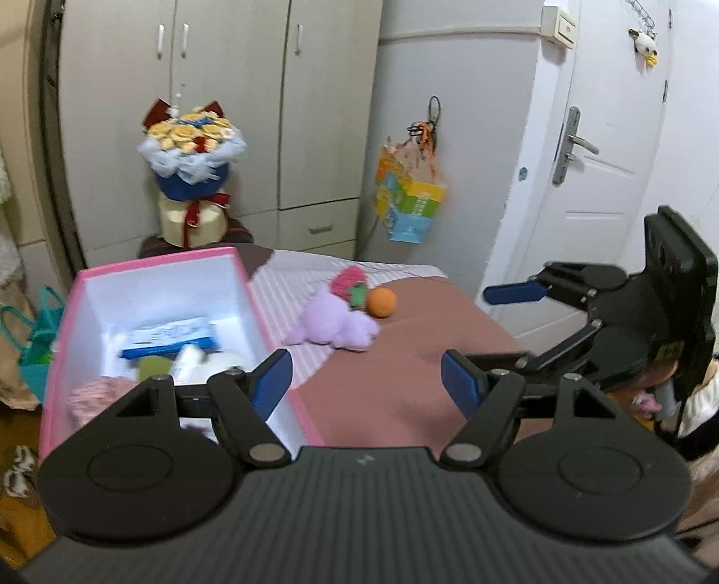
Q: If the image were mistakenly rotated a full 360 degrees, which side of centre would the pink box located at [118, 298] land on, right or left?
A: Left
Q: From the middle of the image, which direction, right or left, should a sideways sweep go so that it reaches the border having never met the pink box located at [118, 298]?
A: Right
